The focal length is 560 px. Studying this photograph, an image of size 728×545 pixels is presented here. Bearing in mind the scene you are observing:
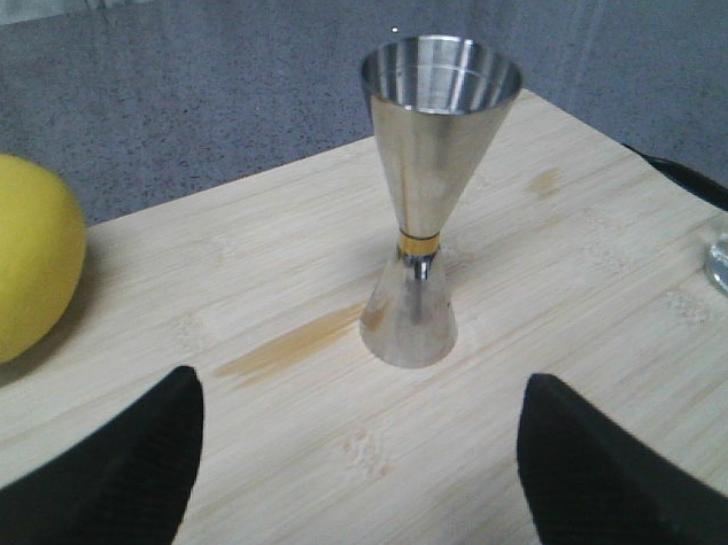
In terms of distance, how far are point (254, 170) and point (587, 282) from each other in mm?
202

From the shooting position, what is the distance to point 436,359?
0.231m

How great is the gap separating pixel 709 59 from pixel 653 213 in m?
0.271

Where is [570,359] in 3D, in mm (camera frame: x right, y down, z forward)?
(84, 35, 234)

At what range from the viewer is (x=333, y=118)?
0.393 meters

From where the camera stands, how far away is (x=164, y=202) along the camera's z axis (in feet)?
1.057

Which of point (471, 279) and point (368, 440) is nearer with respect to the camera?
point (368, 440)

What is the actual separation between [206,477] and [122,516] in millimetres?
121

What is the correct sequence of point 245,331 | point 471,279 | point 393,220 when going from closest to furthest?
point 245,331 → point 471,279 → point 393,220

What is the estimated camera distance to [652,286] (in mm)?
263

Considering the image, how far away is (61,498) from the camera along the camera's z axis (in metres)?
0.071

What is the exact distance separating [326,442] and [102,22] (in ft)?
1.479

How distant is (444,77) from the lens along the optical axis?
17.3 centimetres

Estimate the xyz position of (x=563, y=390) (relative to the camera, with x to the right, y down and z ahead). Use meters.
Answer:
(0.037, 0.022, 0.107)

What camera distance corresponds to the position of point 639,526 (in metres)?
0.074

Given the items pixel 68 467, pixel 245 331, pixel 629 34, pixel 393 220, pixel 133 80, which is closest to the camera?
pixel 68 467

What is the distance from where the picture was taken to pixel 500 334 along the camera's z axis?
24.2 cm

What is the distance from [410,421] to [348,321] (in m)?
0.052

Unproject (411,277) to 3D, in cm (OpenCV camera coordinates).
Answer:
(1.8, 0.2, 21.0)

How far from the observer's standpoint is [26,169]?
0.211 m

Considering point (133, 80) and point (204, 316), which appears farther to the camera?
point (133, 80)

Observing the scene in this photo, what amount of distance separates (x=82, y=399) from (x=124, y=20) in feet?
1.325

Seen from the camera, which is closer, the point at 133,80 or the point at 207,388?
the point at 207,388
